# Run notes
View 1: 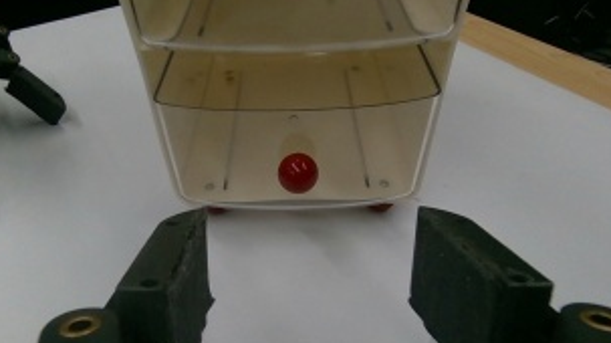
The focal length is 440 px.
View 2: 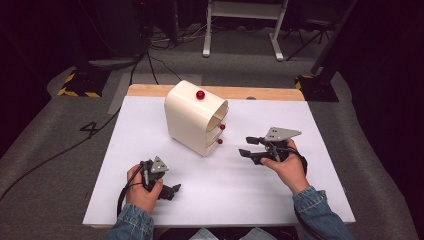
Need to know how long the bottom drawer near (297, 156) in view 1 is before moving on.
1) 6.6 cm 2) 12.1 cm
2
